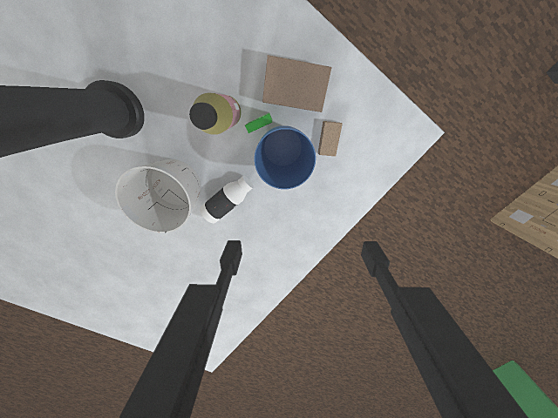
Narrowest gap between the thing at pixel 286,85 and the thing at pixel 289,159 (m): 0.029
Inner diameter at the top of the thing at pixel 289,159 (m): 0.087
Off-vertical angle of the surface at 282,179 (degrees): 3
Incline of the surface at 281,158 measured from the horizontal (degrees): 0
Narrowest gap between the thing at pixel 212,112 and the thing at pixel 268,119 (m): 0.016
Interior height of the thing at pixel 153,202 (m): 0.089
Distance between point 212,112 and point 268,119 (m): 0.109
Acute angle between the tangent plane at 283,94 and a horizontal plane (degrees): 0
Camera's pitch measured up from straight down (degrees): 26
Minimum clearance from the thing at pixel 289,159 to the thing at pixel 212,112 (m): 0.047
